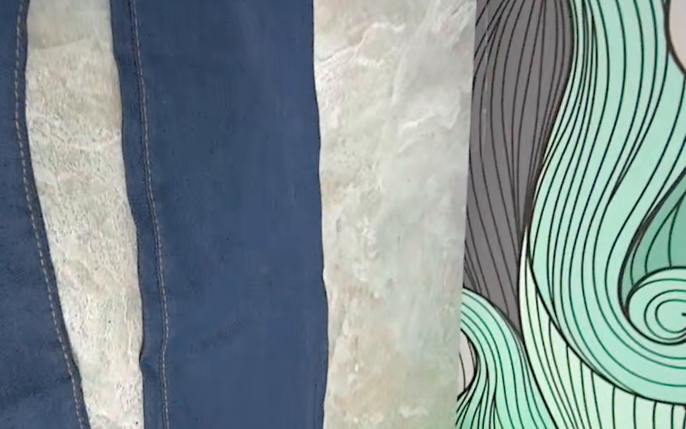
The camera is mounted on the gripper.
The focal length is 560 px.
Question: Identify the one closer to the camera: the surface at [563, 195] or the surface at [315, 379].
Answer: the surface at [315, 379]

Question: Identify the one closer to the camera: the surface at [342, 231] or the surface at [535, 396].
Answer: the surface at [342, 231]

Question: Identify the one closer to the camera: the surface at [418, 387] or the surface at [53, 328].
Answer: the surface at [53, 328]

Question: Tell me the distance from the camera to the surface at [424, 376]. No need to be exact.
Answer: 26 inches

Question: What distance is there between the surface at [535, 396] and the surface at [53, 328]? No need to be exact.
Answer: 24 inches

